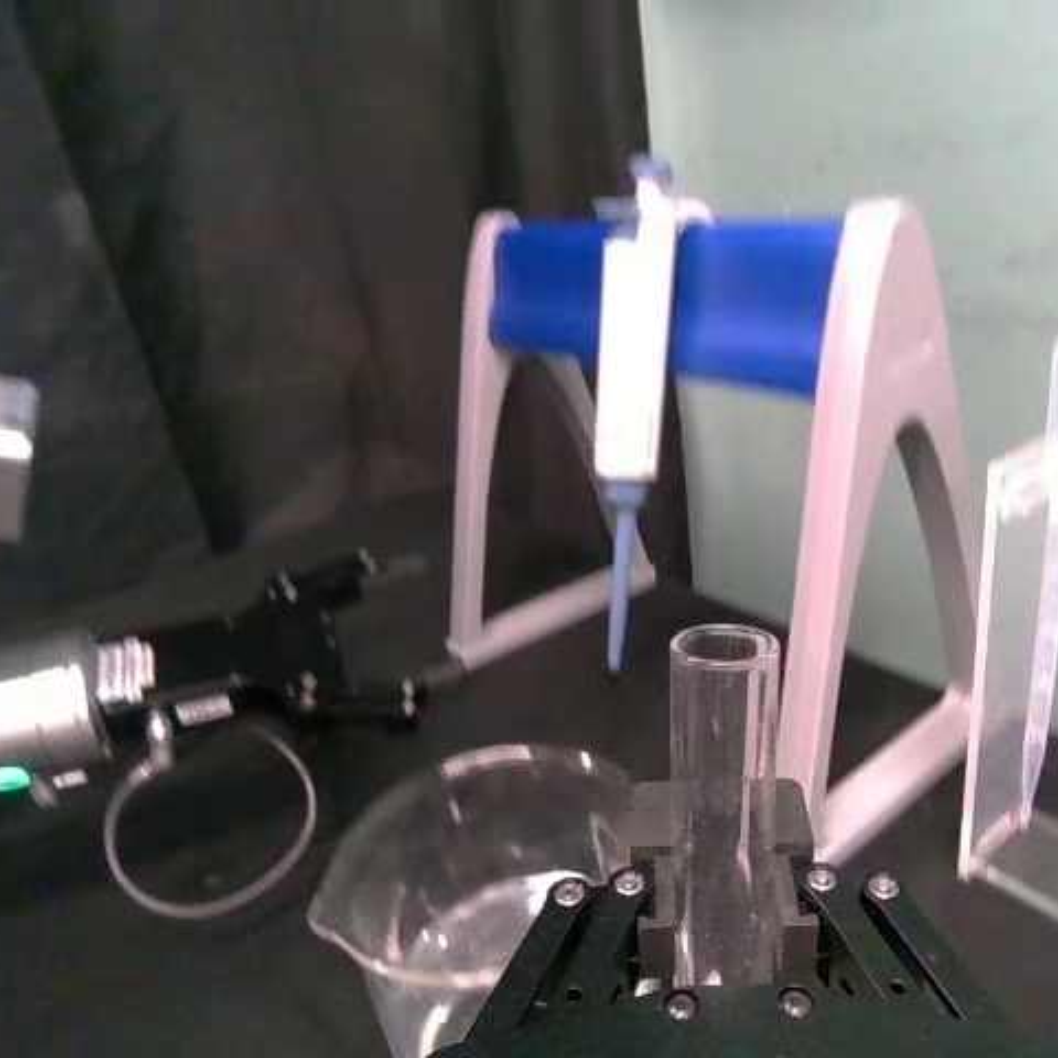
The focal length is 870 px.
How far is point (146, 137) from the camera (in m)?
0.67
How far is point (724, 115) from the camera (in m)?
0.82
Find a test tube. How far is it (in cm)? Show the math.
Location: (704, 761)
Edges: (673, 805), (775, 805)
Size in pixels = 775 - 673 = 102 px
Actual size ≈ 1.6 cm
Depth = focal length × actual size / size in pixels = 870 × 1.6 / 102 = 13.6 cm
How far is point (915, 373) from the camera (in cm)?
33.3
